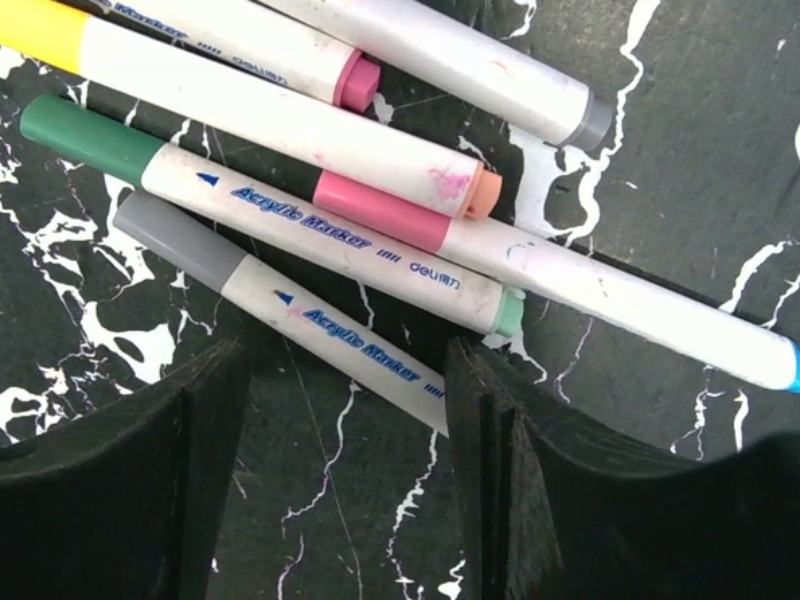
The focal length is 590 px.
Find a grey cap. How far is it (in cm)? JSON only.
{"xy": [152, 222], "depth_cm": 13.9}
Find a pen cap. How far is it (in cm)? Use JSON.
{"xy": [77, 132], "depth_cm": 13.0}
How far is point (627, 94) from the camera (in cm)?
12.2
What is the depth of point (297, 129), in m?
0.121
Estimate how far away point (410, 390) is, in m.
0.149
